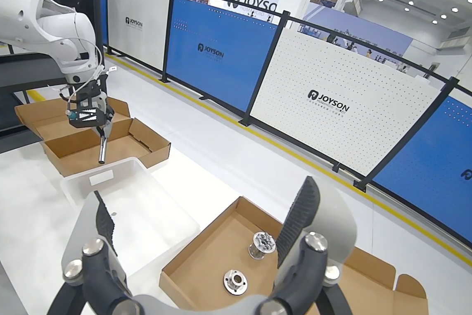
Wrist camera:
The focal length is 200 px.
How long is the small shiny flanged bushing at 263,244 at its longest point (centimeters)? Roughly is fine.

Approximately 7 centimetres.

So how far away from us is the small shiny flanged bushing at 263,244 in this picture (centimeters)? Roughly is fine.

Close to 50 centimetres.

